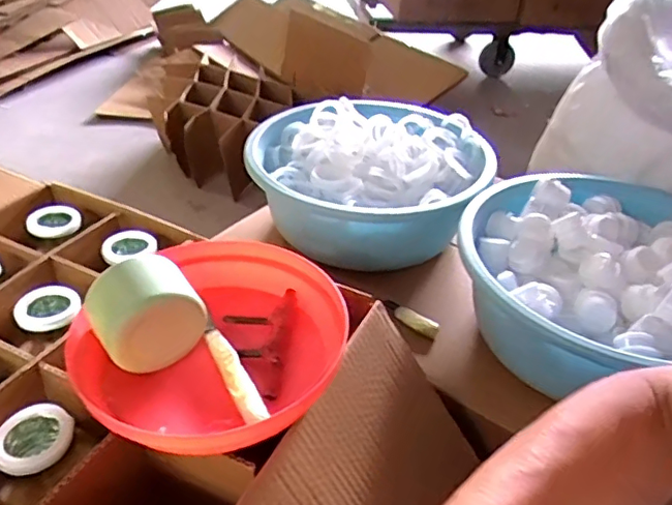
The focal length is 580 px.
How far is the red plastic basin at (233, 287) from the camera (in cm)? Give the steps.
Edges: (63, 346), (347, 344)
Actual size ≈ 25.6 cm
Size in pixels = sqrt((347 - 63)^2 + (346 - 344)^2) = 284 px
Depth = focal length * actual size / size in pixels = 580 * 25.6 / 284 = 52.3 cm
